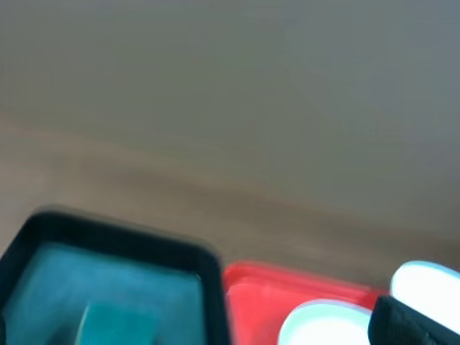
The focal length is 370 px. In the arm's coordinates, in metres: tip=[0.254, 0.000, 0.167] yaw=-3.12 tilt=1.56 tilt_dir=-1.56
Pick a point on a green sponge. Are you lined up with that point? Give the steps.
Green sponge: at (115, 338)
Where the gripper would land if it went straight down: below the picture
Gap right in the picture ≈ -0.008 m
Gap up in the picture ≈ 0.111 m
Picture right, in the arm's axes = (cos(yaw), sin(yaw)) = (cos(-3.12), sin(-3.12)) = (-1.000, -0.022)
Picture up, in the arm's axes = (-sin(yaw), cos(yaw)) = (0.022, -1.000)
Move = gap right * picture right + gap up * picture up = -0.008 * (-1.000, -0.022) + 0.111 * (0.022, -1.000) = (0.010, -0.111) m
Goal = tip + move = (0.254, 0.000) + (0.010, -0.111) = (0.264, -0.111) m
Distance to move = sqrt(0.010^2 + (-0.111)^2) = 0.111 m
Lined up (within 0.02 m)? 0.111 >= 0.02, so no
